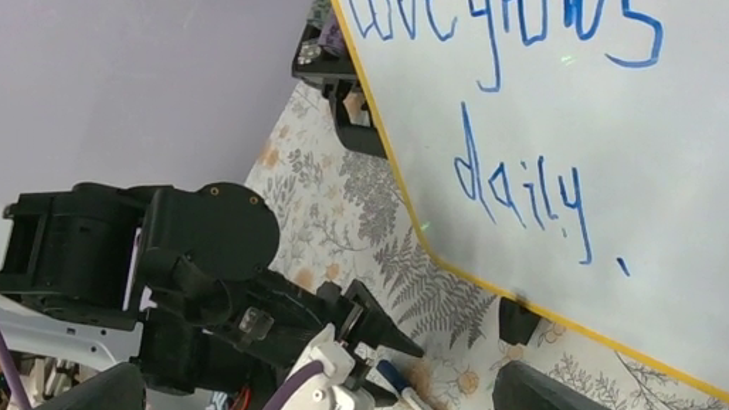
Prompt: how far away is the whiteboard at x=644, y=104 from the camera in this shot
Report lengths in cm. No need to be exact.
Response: 23

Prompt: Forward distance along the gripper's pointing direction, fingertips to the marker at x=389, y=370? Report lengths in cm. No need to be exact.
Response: 19

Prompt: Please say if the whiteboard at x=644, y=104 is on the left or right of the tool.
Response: right

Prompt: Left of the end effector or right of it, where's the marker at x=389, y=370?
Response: right

